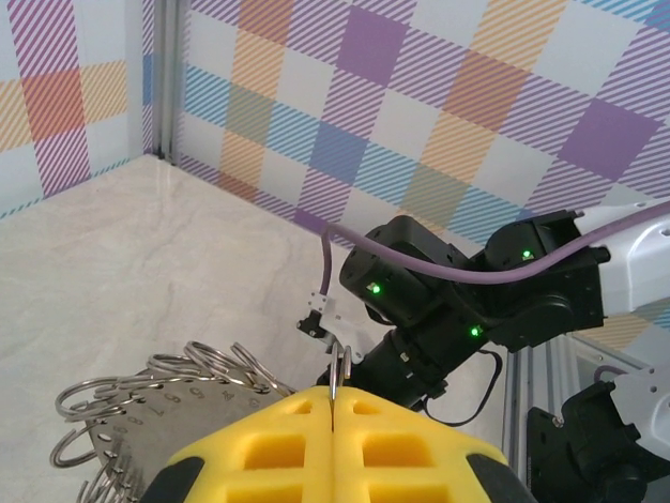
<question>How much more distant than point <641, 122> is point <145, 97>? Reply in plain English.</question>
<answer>Roughly 196 millimeters.</answer>
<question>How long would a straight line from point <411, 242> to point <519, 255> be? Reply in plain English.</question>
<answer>Roughly 74 millimeters.</answer>
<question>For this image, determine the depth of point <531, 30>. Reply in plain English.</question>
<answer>536 millimeters.</answer>
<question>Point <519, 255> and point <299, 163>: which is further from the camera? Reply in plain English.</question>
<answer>It's point <299, 163>.</answer>
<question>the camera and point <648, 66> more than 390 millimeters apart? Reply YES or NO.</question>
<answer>YES</answer>
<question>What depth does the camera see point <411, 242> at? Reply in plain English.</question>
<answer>It's about 278 millimeters away.</answer>
